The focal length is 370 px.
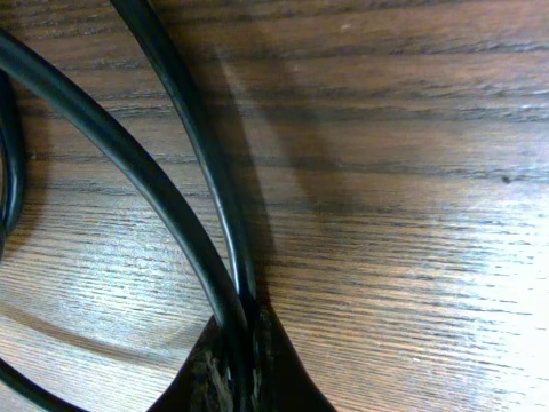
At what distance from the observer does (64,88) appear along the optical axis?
67 mm

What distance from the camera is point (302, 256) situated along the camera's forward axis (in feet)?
0.28

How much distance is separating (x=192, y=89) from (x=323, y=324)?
64mm

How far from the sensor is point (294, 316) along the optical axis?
0.314 ft

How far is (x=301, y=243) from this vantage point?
0.09 meters

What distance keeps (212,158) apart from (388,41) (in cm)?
3.9

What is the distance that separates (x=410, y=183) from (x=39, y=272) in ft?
0.38

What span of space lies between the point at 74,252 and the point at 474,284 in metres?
0.10

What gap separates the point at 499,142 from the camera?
0.219 feet

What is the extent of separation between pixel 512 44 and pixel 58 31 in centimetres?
8.6

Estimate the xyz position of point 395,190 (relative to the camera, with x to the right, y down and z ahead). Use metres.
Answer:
(0.023, -0.003, 0.075)

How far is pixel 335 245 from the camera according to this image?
0.08 metres

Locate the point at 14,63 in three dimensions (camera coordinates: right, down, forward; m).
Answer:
(-0.049, -0.027, 0.065)

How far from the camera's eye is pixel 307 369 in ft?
0.34

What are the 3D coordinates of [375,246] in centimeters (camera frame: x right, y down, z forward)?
(2.1, 0.9, 8.1)

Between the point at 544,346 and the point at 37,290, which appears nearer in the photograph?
the point at 544,346

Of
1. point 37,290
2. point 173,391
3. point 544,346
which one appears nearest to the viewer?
point 173,391

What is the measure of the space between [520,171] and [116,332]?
0.12 m

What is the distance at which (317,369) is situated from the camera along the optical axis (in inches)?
4.00

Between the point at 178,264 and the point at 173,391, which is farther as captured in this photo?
the point at 178,264

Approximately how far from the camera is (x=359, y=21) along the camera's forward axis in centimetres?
6.3

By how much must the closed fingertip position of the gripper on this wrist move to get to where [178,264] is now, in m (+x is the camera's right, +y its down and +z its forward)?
(-0.016, -0.019, 0.004)

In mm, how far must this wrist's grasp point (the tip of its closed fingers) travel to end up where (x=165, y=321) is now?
28

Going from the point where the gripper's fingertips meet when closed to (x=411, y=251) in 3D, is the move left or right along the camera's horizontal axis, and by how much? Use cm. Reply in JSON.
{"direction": "right", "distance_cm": 3.7}

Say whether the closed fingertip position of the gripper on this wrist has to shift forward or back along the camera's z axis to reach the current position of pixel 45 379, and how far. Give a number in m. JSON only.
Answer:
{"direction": "forward", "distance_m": 0.052}

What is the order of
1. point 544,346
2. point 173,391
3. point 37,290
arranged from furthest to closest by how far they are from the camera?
point 37,290, point 544,346, point 173,391

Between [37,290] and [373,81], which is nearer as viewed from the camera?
[373,81]
